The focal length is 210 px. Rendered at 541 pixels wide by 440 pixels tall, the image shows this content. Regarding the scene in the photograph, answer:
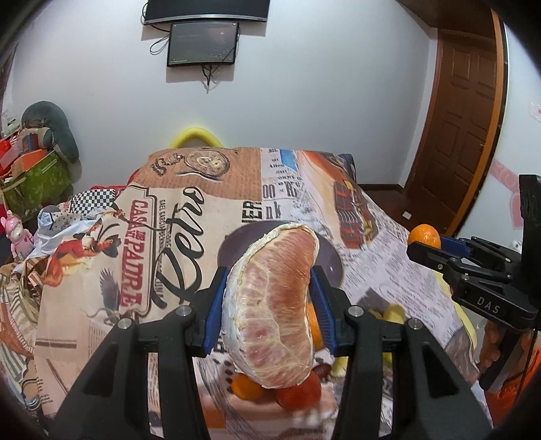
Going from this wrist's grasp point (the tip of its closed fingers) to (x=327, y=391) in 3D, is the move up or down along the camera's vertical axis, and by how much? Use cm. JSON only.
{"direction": "down", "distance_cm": 15.7}

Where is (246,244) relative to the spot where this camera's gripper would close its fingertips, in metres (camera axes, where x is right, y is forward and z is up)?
(-0.040, 0.208, -0.008)

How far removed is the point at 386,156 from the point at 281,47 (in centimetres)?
140.0

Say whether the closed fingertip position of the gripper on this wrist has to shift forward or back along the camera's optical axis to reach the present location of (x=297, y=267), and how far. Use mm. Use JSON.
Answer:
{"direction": "back", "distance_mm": 24}

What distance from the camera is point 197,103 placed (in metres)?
1.067

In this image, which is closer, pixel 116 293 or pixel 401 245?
pixel 116 293

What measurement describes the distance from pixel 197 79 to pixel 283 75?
21.19 inches

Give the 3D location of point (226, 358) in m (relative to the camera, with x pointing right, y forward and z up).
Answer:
(-0.051, 0.194, -0.159)

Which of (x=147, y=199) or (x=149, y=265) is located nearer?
(x=149, y=265)

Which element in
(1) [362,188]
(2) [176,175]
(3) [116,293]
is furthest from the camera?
(1) [362,188]

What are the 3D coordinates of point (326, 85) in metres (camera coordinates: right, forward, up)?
(0.382, 1.206, 0.926)

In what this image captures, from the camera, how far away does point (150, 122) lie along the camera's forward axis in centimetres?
102.6

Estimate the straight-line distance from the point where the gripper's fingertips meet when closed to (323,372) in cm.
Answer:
15.6

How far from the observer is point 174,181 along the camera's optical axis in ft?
1.464

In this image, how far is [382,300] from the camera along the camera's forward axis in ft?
0.928

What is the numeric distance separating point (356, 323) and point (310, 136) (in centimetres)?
151.7

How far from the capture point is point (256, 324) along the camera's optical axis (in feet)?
0.273

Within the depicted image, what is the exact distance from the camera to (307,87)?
118.7 cm

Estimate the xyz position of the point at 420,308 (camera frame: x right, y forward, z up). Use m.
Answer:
(0.254, 0.263, -0.154)

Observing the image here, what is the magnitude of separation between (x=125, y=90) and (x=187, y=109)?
445 mm

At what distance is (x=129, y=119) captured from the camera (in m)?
0.958

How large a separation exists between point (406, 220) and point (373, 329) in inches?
76.25

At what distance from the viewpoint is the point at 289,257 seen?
0.352 ft

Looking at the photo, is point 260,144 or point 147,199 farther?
point 260,144

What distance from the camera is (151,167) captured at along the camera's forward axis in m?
0.463

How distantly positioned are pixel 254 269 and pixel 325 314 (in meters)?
0.039

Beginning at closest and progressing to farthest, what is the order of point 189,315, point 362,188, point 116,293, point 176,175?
1. point 189,315
2. point 116,293
3. point 176,175
4. point 362,188
